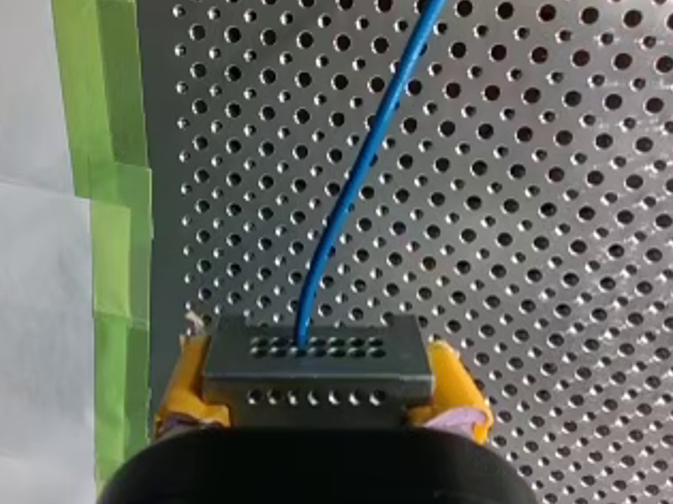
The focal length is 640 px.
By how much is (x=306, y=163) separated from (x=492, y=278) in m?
0.129

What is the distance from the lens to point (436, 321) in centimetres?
40.0

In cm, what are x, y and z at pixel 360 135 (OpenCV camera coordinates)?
(1.3, -6.5, 36.3)

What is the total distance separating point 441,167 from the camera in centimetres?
36.6

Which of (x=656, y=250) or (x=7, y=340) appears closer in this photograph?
(x=656, y=250)

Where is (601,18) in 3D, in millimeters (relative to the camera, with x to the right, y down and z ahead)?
(129, -114, 324)

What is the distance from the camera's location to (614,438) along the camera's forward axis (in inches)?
16.31

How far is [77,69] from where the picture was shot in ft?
1.212

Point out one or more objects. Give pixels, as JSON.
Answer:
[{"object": "blue cable", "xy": [351, 193]}, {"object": "grey perforated connector", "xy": [317, 353]}]

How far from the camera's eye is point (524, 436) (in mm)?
423

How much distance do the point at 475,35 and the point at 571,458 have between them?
0.895ft

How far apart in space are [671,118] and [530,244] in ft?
0.307

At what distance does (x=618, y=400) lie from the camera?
1.323 feet

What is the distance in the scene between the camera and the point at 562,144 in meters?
0.352

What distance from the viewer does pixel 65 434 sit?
1.595 ft

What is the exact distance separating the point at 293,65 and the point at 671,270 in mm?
238

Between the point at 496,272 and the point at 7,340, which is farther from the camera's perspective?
the point at 7,340

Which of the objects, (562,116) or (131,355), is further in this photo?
(131,355)
